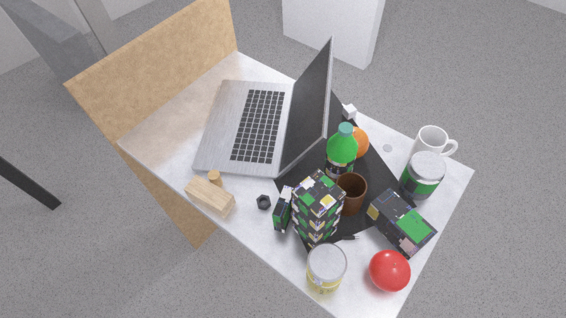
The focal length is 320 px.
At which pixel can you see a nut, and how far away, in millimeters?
(263,198), 782 millimeters

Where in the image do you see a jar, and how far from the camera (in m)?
(422, 175), 0.694 m

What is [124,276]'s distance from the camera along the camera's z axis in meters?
1.603

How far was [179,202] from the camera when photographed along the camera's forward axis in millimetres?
1317

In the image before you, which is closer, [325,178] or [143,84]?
[325,178]

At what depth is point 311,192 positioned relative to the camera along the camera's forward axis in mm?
589

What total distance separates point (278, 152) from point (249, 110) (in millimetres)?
175

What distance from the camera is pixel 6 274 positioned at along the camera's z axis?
1.630m

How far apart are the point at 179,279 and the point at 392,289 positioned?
1256mm

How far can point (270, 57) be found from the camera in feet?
8.226

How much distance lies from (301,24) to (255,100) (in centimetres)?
173.4

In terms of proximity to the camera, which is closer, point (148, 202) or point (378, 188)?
point (378, 188)

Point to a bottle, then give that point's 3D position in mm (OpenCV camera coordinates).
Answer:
(340, 151), at (121, -15, 674)

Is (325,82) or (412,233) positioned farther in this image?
(325,82)

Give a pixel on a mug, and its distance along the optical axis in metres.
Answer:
[433,139], 0.807 metres

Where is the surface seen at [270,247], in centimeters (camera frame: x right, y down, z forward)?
(-2.8, 19.8, 72.4)

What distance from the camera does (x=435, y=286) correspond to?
1523mm

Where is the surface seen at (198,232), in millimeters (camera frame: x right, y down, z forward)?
(-416, 363, 1586)

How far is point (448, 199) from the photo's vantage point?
77.3 centimetres

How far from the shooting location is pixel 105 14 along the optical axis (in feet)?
7.593

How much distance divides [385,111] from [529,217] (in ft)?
3.247
